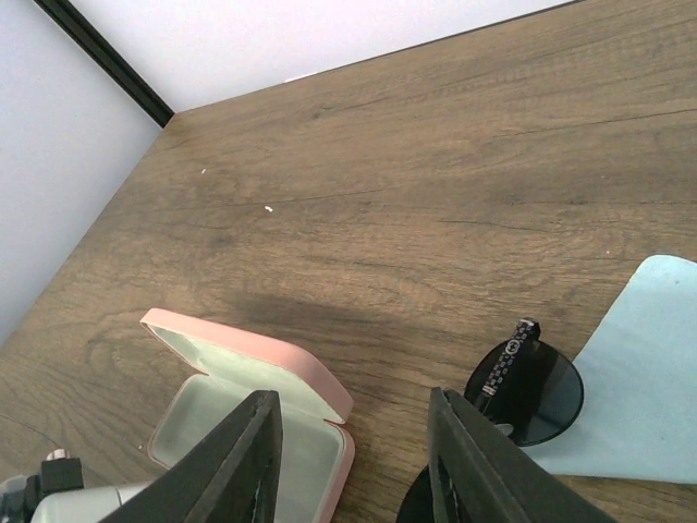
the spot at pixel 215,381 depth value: 13.2 in
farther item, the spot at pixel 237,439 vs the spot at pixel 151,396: the spot at pixel 151,396
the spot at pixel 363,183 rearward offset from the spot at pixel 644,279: 6.6 in
